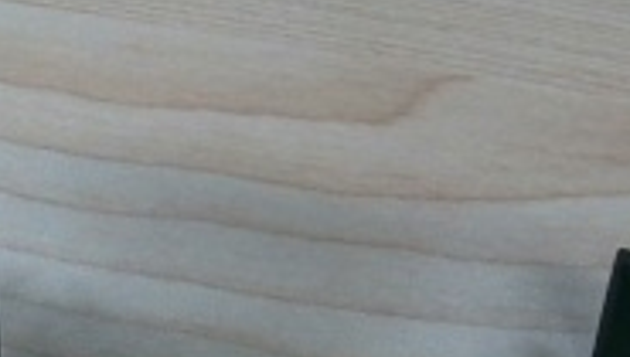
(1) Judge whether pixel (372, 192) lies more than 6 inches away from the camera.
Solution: No.
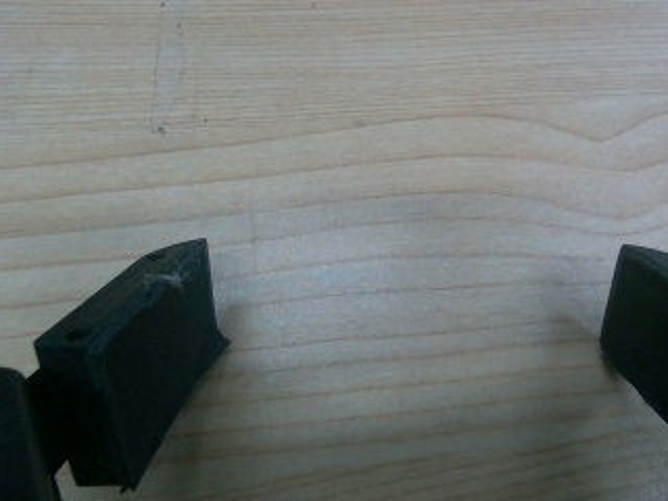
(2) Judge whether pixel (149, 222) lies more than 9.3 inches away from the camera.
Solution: No.
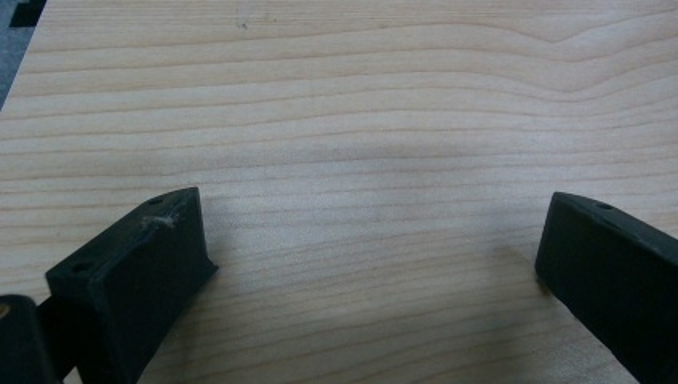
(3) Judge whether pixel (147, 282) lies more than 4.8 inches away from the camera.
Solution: No.
